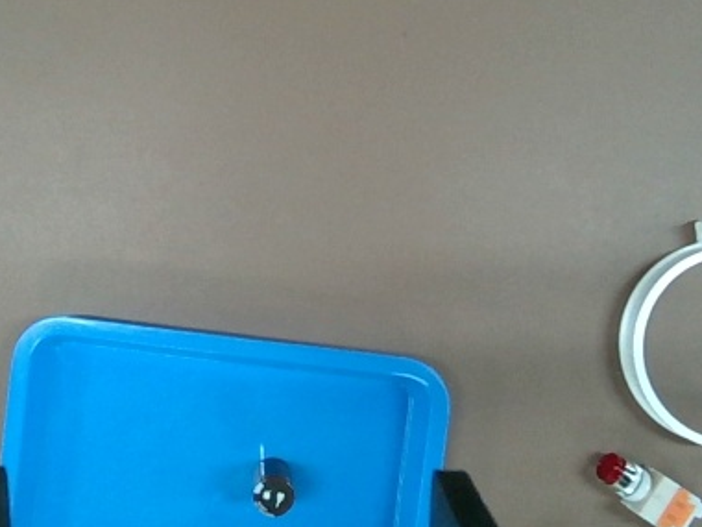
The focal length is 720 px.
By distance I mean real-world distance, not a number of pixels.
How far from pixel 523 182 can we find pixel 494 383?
0.16 meters

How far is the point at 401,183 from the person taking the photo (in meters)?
0.58

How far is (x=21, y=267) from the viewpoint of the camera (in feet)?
1.79

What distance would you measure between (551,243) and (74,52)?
413mm

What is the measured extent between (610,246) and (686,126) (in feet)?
0.38

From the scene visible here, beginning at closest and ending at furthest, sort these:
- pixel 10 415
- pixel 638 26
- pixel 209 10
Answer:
1. pixel 10 415
2. pixel 209 10
3. pixel 638 26

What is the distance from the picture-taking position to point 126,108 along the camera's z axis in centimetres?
55.2

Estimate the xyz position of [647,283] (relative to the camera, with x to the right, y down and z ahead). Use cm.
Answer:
(23.1, 1.5, 59.5)

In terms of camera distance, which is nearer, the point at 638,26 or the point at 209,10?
the point at 209,10

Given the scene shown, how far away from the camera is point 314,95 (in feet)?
1.88

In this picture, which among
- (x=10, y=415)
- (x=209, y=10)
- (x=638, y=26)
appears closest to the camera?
(x=10, y=415)

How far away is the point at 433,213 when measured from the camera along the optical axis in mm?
586

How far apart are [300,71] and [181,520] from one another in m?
0.37

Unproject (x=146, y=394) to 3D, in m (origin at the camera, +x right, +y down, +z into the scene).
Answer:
(-0.163, 0.105, 0.559)

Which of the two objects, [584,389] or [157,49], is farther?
[584,389]

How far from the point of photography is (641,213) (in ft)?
1.99

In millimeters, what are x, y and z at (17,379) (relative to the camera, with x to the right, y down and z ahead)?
(-253, 89, 519)

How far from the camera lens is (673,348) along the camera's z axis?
0.61m

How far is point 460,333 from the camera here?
59.2 centimetres

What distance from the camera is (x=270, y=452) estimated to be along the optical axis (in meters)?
0.57

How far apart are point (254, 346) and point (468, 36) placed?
301 millimetres

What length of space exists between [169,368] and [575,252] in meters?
0.34

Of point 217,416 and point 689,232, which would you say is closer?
point 217,416
